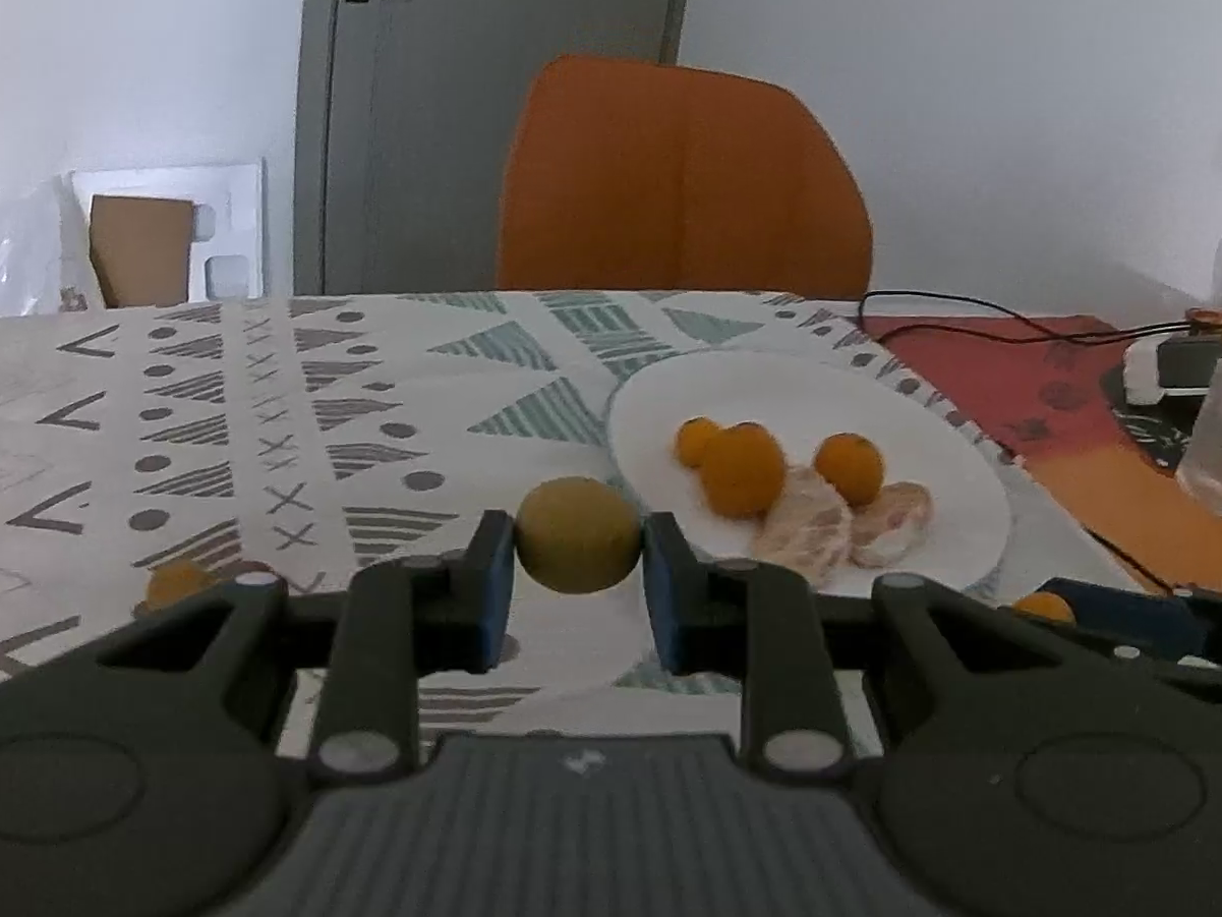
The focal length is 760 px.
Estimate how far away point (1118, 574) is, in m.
0.328
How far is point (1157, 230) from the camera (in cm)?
74.2
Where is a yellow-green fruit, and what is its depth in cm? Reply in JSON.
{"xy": [576, 527], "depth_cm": 13.7}
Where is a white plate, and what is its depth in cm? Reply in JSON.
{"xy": [802, 399], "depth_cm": 43.3}
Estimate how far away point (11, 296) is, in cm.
124.8
